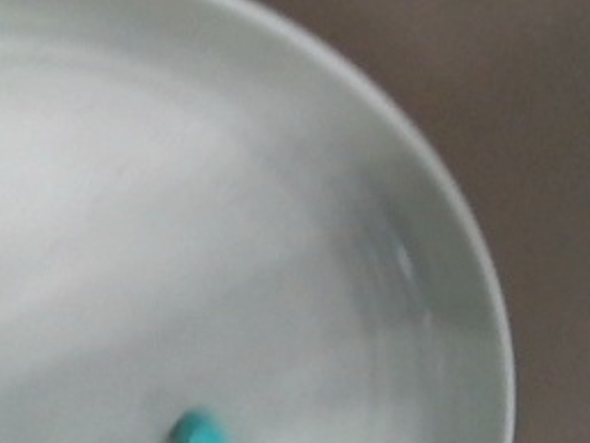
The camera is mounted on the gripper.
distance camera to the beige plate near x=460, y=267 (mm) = 174
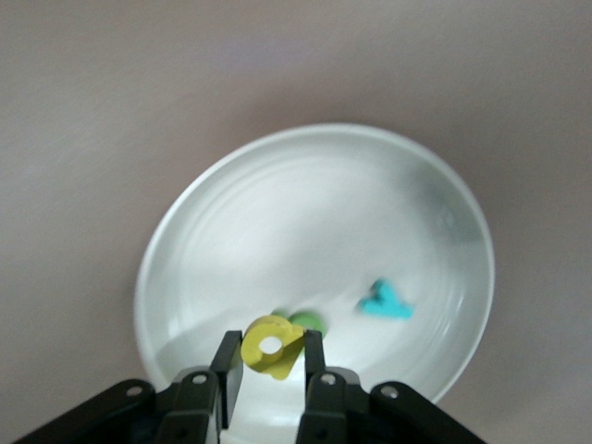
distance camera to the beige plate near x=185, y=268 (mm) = 195
